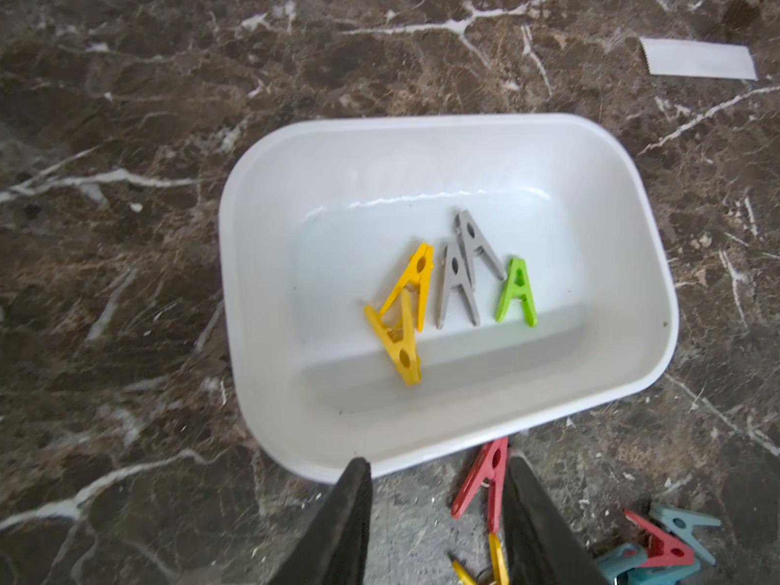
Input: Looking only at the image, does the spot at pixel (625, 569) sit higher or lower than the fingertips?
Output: lower
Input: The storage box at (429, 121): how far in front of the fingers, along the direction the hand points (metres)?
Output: 0.140
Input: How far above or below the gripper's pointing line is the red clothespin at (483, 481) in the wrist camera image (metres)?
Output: 0.112 down
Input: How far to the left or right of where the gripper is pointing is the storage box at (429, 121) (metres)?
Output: 0.004 left
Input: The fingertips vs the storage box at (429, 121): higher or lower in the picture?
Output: lower
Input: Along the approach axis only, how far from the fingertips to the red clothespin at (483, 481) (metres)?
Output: 0.077
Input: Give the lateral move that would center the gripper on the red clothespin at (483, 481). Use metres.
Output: 0.031 right
